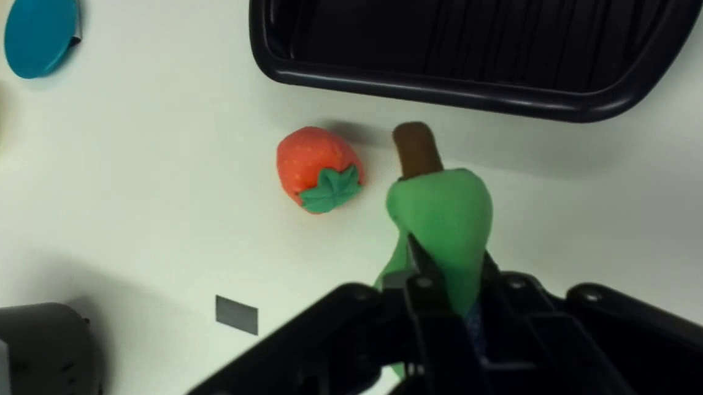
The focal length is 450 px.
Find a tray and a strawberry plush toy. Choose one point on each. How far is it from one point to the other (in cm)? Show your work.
Tray: at (430, 92), depth ≈ 24.6 cm
Strawberry plush toy: at (307, 160), depth ≈ 25.5 cm
Offset across the image ≈ 7.8 cm
Depth offset = 25.5 - 24.6 = 0.9 cm
Distance = sqrt(offset across the image^2 + depth offset^2) = sqrt(7.8^2 + 0.9^2) = 7.9 cm
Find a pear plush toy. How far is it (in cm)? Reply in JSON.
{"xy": [445, 210], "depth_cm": 14.2}
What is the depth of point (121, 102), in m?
0.37
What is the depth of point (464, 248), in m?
0.14
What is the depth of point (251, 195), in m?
0.32
